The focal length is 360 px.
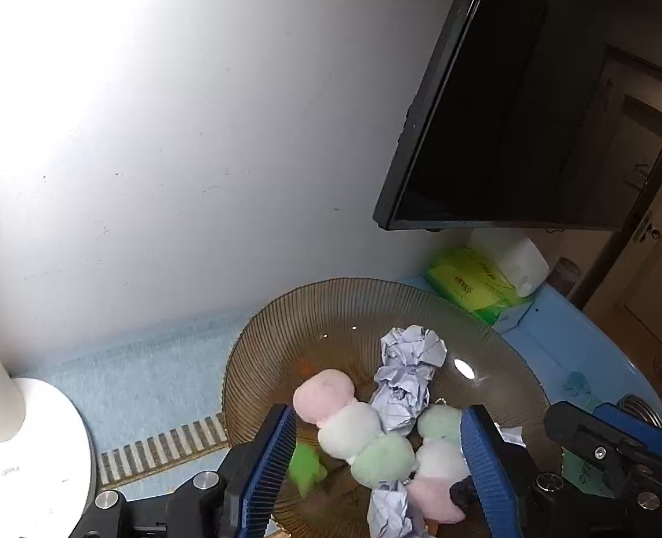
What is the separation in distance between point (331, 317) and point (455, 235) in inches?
10.48

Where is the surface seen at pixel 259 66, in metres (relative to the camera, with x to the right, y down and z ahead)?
(-0.055, -0.148, 0.226)

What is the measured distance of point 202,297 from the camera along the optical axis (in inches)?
12.55

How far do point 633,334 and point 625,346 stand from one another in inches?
15.65

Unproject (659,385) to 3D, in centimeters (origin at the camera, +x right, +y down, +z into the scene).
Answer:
(246.3, 78.9, 171.5)

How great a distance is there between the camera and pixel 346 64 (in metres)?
0.258

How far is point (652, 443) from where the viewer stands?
0.355 ft

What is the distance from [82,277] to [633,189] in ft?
3.142

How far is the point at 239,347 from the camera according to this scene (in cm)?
23.8

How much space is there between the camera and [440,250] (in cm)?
49.7

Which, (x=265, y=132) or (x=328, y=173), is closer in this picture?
(x=265, y=132)

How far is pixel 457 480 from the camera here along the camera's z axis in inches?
8.48

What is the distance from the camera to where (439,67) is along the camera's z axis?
0.185 metres

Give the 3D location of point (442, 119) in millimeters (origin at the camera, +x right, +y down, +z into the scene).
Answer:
(66, -96, 204)

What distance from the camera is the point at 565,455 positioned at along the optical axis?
0.273m

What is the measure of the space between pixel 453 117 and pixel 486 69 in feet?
0.142

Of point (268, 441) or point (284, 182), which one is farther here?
point (284, 182)

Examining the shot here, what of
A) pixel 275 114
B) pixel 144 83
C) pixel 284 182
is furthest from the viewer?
pixel 284 182

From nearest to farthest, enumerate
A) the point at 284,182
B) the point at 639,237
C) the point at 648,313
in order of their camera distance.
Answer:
1. the point at 284,182
2. the point at 639,237
3. the point at 648,313

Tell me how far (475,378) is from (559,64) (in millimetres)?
302

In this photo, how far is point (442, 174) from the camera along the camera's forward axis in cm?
23.5

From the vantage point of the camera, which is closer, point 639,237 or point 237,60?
point 237,60

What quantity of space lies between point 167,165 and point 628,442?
308 mm
